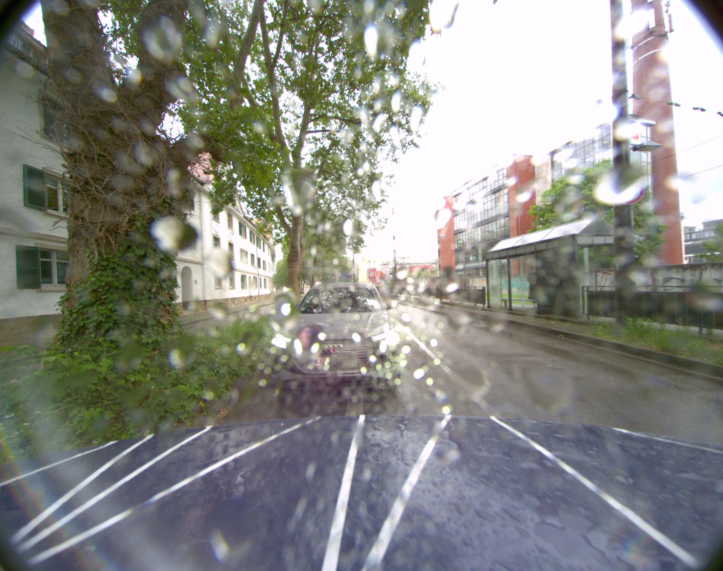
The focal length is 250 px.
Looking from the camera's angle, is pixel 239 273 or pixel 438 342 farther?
pixel 239 273

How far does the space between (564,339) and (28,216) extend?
17.9 meters

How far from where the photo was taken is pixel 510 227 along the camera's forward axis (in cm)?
3413

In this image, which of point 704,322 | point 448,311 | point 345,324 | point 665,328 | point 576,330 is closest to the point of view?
point 345,324

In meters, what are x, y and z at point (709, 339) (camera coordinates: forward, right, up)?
(5.11, 6.97, -1.02)

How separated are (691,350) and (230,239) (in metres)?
28.7

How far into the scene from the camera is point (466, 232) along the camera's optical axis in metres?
43.1

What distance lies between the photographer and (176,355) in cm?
338

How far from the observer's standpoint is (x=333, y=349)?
10.2 ft

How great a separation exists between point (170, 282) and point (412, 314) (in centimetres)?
1129

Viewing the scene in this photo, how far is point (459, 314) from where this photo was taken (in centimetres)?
1308

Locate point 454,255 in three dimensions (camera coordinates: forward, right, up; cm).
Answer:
(4616, 1673, 597)

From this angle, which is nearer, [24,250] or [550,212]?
[24,250]

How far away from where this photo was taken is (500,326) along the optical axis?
939 centimetres

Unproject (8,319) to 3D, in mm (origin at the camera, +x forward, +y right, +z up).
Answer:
(8553, -11926, -1064)

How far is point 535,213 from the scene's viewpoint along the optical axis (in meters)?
27.6

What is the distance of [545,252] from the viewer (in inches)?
339

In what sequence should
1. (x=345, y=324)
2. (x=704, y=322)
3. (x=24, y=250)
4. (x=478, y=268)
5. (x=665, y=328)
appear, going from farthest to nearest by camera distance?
(x=478, y=268), (x=24, y=250), (x=665, y=328), (x=704, y=322), (x=345, y=324)

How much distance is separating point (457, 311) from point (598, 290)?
621 centimetres

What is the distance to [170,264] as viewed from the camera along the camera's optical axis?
3.73m

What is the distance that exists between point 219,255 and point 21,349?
1530 centimetres

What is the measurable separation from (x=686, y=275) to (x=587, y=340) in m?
11.1
